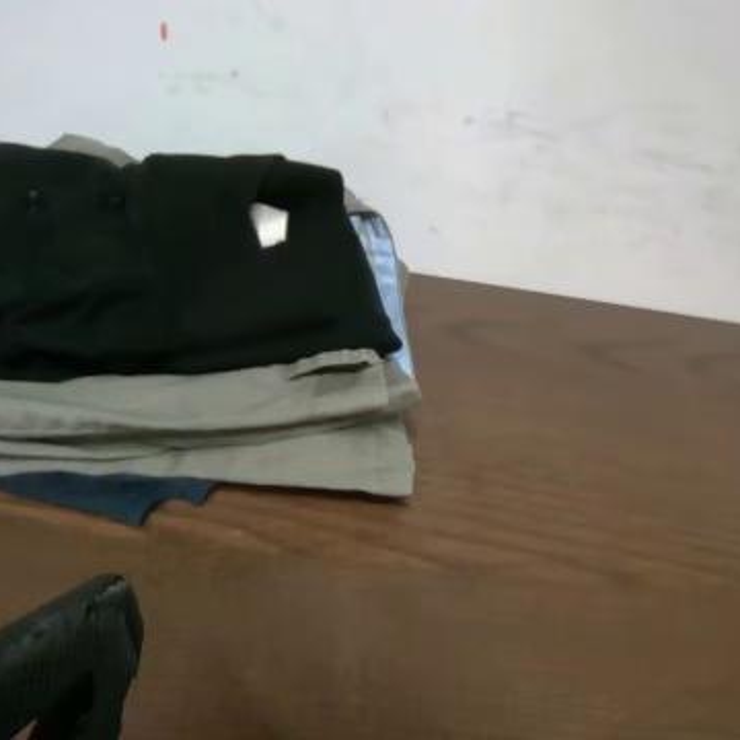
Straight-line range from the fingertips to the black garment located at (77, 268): 30.0 centimetres.
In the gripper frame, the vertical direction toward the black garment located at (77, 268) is down.
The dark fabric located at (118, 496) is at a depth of 31.6 centimetres.
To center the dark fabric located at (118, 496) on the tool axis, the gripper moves 16.2 centimetres left and 12.0 centimetres down.
